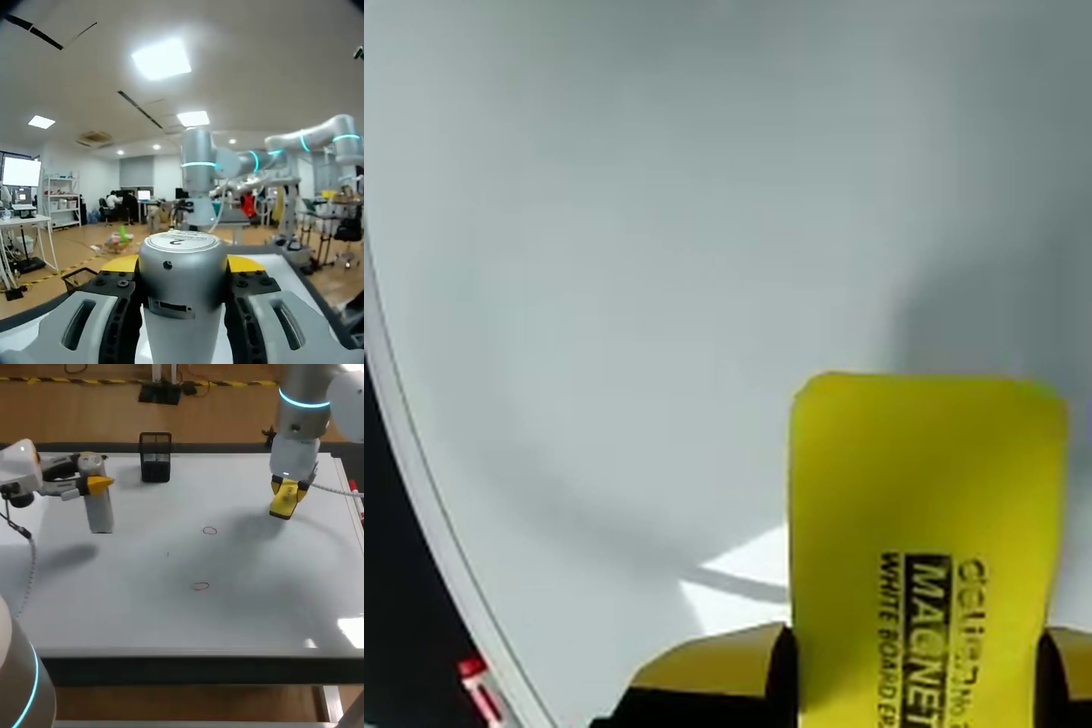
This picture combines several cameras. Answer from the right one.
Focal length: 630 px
Measured from the camera, the point at (1006,257) is 16.4 cm away.
Between the point at (932,720) and the whiteboard near (724,111), the one lying at greater depth is the whiteboard near (724,111).
The point at (445,394) appears at a camera distance of 22.6 cm.
